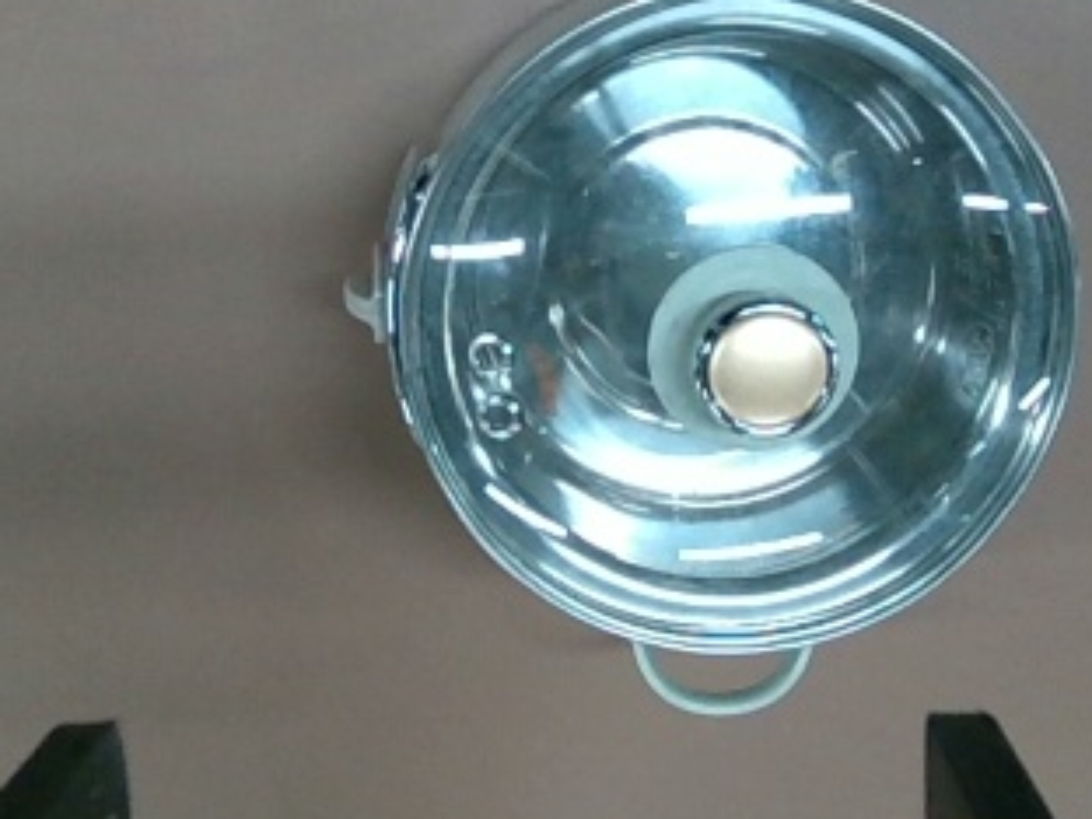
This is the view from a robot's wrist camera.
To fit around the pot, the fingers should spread 24 centimetres.
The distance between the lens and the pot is 44 centimetres.
